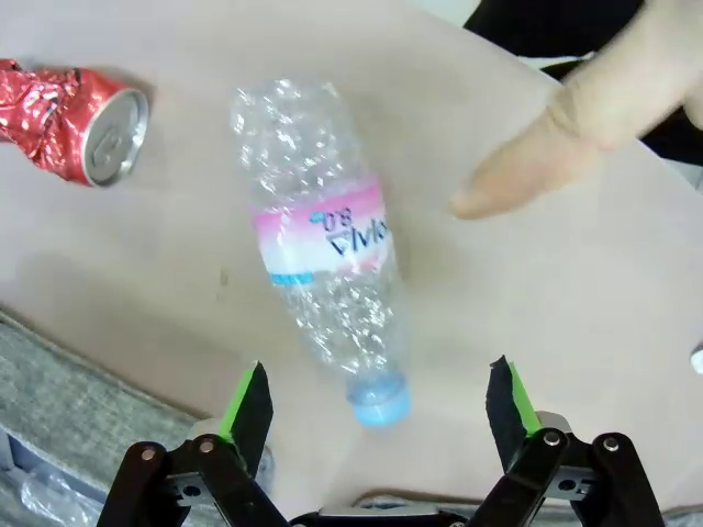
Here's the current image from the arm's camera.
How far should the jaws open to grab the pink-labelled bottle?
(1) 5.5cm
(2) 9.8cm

1

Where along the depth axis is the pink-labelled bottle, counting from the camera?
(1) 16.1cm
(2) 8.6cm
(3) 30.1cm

1

